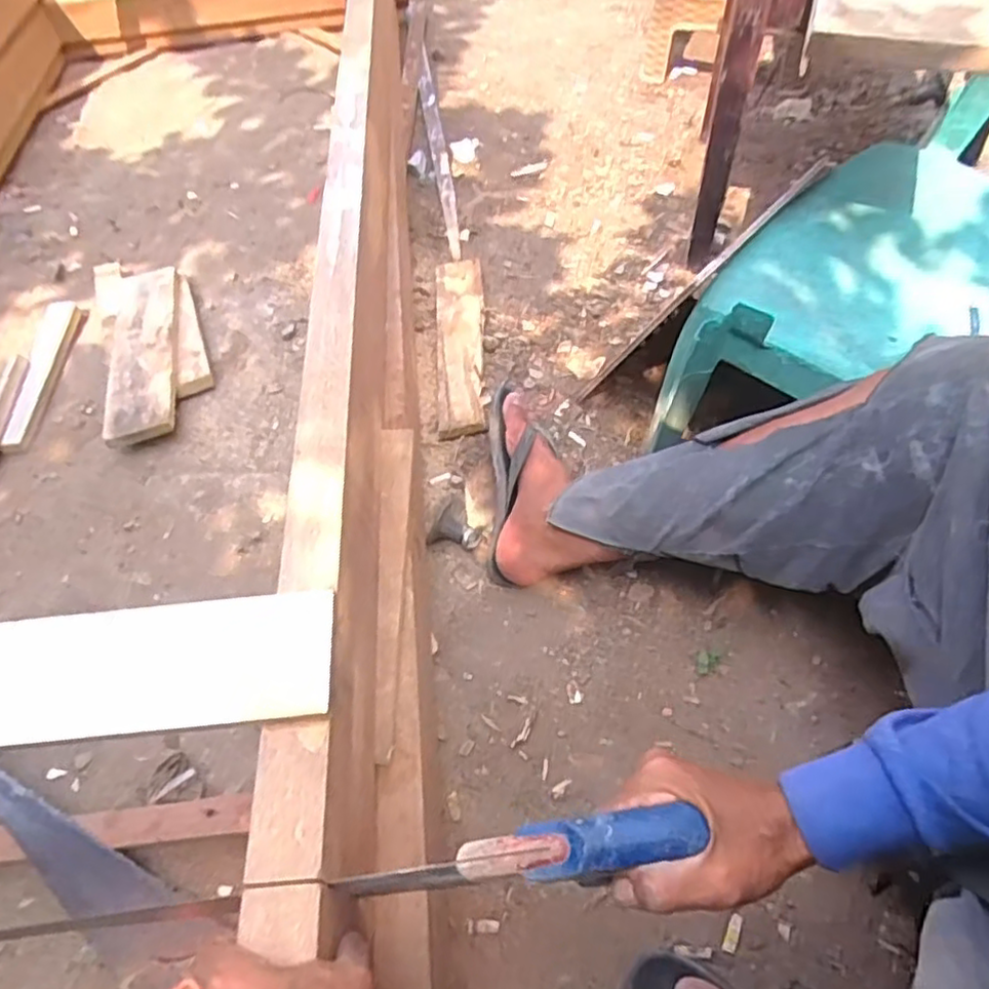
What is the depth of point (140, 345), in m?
1.04
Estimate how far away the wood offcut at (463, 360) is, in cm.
104.1
